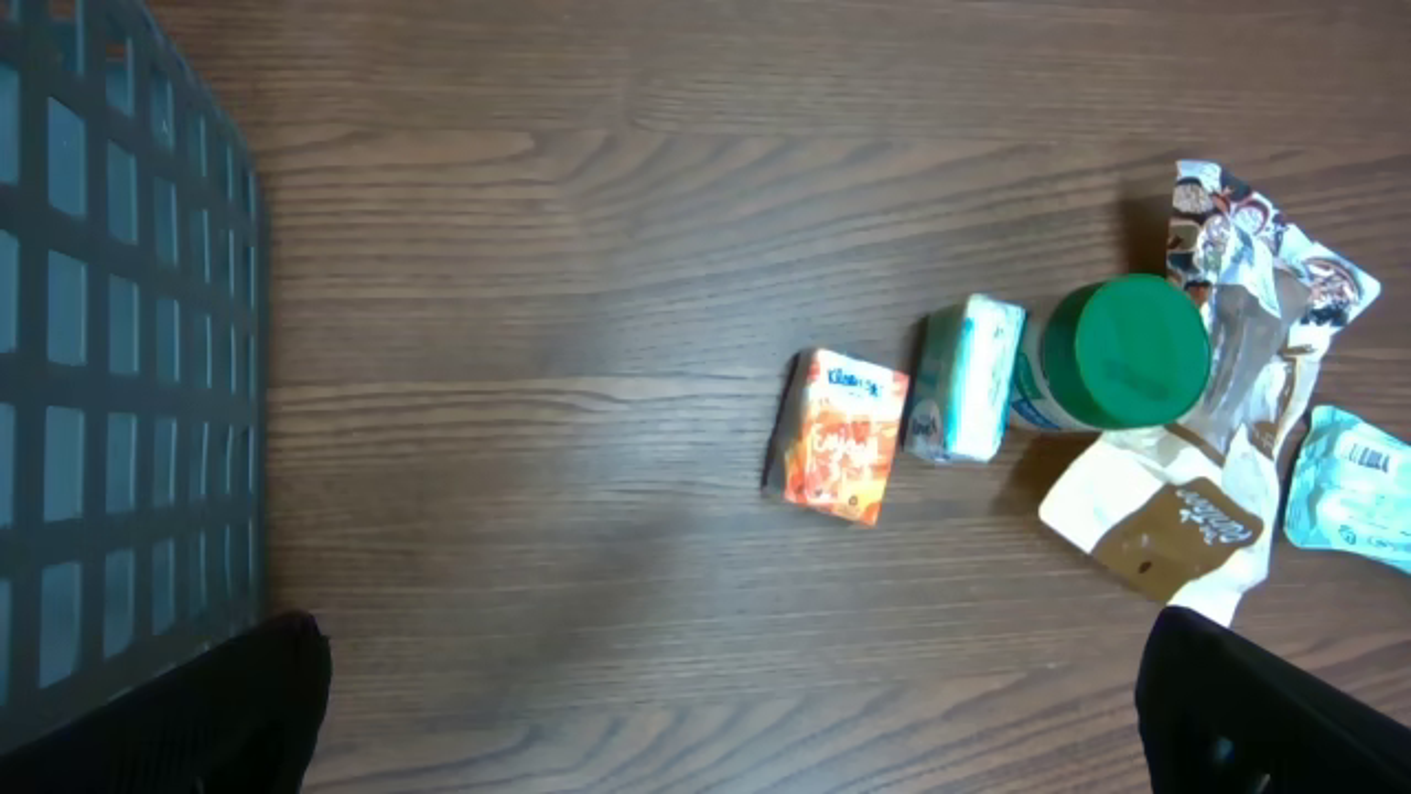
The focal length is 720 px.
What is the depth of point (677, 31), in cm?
36.8
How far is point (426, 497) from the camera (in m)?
0.333
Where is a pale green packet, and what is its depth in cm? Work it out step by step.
Position in the image: (1350, 495)
Endpoints: (1345, 551), (1374, 428)
Span in pixels = √((1374 − 1345)² + (551 − 428)²) = 126 px
Actual span ≈ 6.9 cm
Depth = focal length × actual span ÷ span in pixels = 720 × 6.9 ÷ 126 = 39.4 cm
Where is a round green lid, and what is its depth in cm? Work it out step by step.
Position in the image: (1125, 334)
Endpoints: (1043, 352), (1209, 352)
Span in pixels = 1209 − 1043 = 166 px
Actual span ≈ 7.0 cm
Depth = focal length × actual span ÷ span in pixels = 720 × 7.0 ÷ 166 = 30.4 cm
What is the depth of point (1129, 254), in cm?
39.8
